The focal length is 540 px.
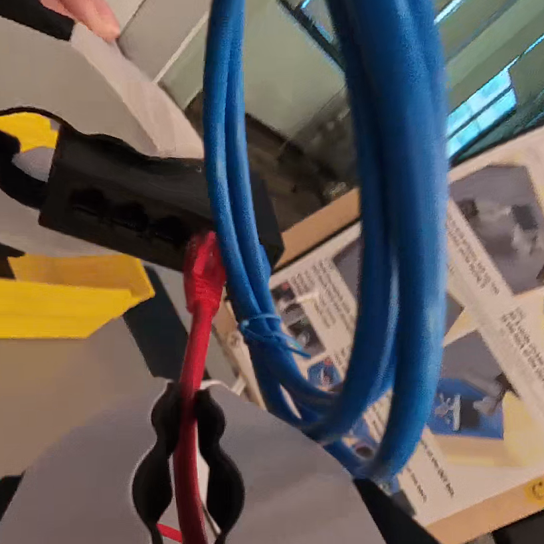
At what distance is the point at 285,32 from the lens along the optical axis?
4.56m

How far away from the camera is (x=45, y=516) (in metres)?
0.07

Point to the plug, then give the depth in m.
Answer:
[204, 263], 0.160 m

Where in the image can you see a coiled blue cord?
(387, 125)

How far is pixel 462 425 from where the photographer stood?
493 millimetres

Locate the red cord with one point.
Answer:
[197,332]

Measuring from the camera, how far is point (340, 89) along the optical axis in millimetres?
5504

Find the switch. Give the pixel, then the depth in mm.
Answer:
[131,194], 181 mm

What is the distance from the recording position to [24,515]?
74 mm
